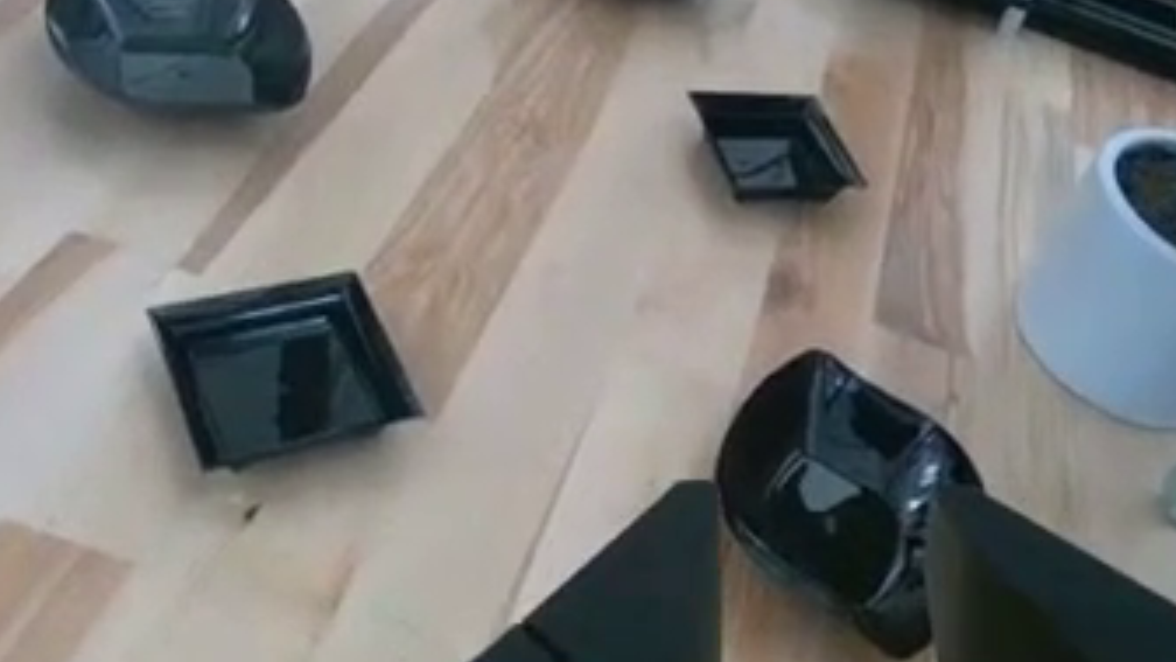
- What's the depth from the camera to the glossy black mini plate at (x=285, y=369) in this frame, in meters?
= 0.339
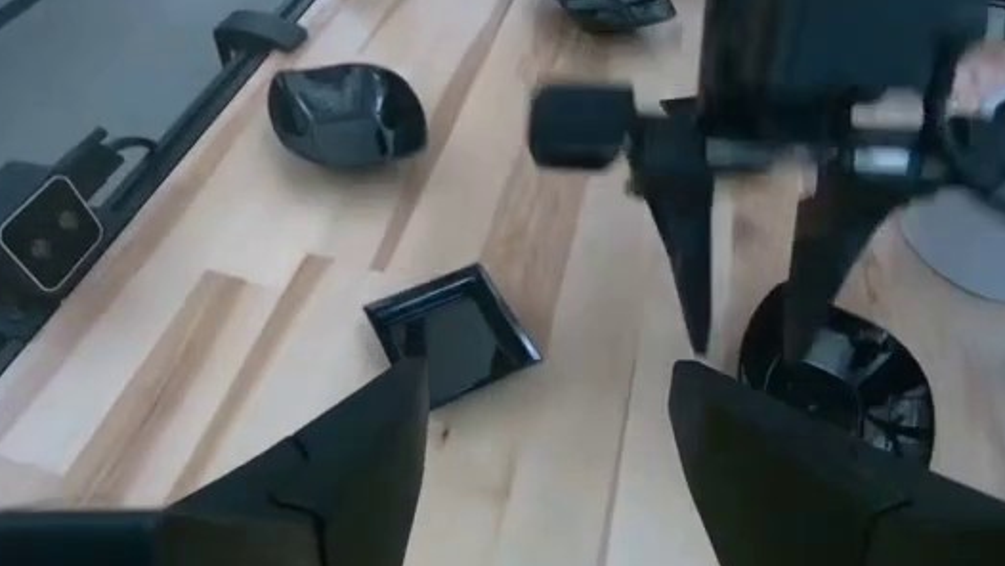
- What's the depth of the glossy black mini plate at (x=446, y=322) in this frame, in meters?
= 0.296
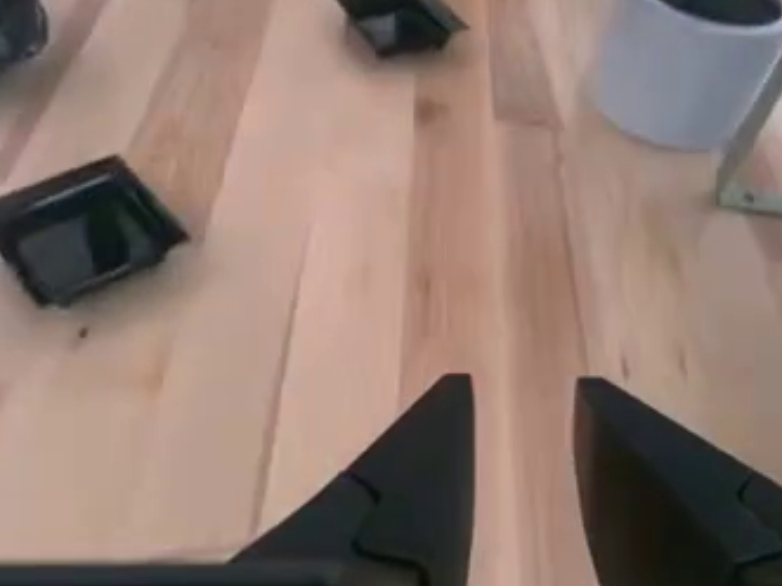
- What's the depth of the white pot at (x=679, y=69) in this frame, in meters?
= 0.392
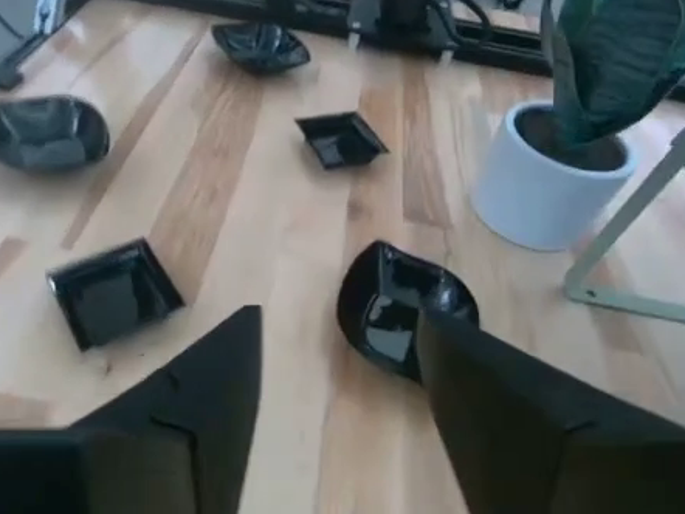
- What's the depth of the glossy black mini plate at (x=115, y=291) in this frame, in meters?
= 0.302
